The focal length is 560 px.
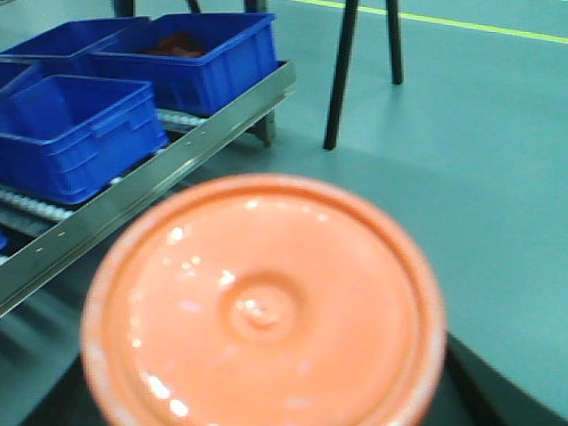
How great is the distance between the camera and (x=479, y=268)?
1375 mm

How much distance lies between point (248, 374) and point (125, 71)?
1.80 meters

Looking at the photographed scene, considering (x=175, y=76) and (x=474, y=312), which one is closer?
(x=474, y=312)

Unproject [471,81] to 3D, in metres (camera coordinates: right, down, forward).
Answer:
(0.733, -0.516, 2.258)

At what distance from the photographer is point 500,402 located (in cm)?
9.2

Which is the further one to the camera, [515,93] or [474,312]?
[515,93]

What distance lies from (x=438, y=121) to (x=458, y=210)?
501 mm

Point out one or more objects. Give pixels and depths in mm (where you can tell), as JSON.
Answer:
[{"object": "steel rail", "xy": [101, 237]}, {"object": "orange capacitor", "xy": [265, 322], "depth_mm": 89}]

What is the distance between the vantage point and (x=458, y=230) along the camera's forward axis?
1.48m

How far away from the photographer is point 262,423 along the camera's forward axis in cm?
8.0

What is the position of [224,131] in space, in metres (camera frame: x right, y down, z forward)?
(-0.181, -0.248, 1.707)

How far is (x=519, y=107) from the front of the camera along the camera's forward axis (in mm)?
2085

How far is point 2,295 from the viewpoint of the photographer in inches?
45.56

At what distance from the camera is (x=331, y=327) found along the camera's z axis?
89 millimetres

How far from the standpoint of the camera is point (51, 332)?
137.4cm

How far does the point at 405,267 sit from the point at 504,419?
27 mm

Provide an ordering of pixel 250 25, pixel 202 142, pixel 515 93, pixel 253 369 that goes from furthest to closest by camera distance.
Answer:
pixel 515 93
pixel 250 25
pixel 202 142
pixel 253 369

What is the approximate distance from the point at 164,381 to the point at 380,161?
5.706 ft
